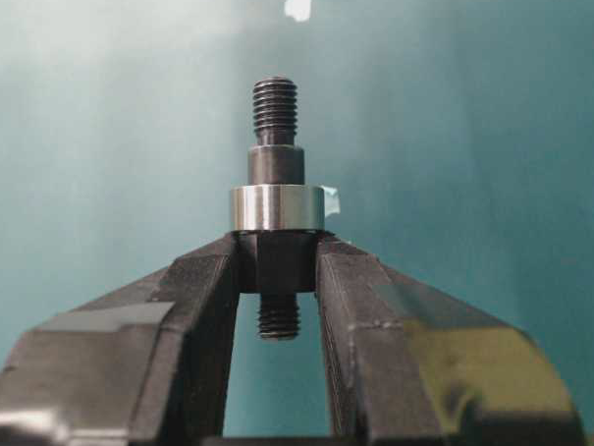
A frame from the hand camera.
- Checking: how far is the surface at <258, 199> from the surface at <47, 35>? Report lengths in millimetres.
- Roughly 123 mm
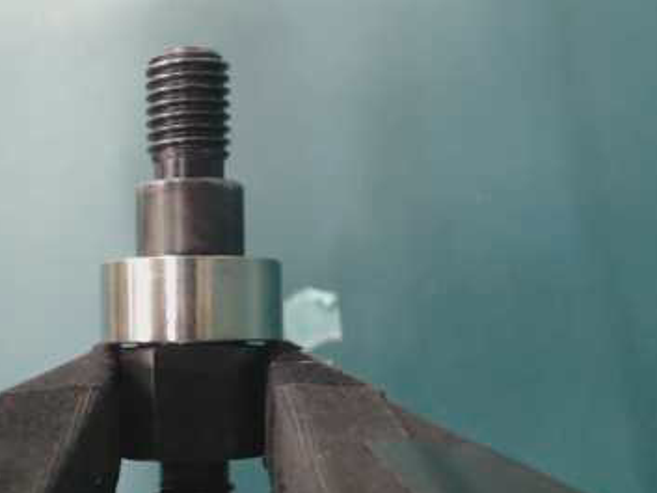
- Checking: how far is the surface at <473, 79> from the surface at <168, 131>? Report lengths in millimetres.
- Roughly 125 mm
